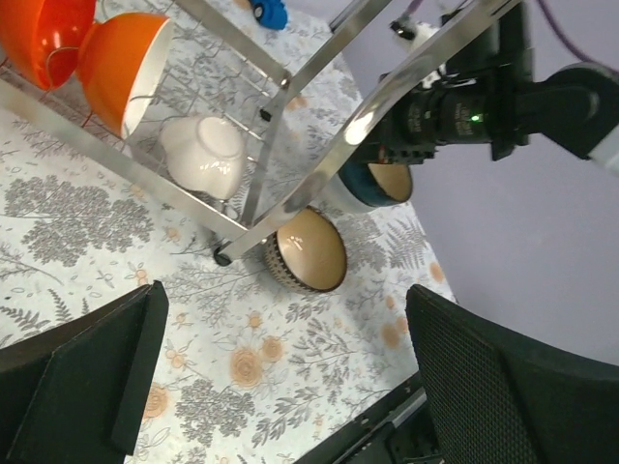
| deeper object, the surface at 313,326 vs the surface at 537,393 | The surface at 313,326. |
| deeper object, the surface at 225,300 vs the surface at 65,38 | The surface at 225,300. |
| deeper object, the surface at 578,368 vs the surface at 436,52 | The surface at 436,52. |
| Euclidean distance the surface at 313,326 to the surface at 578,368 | 0.463 m. |
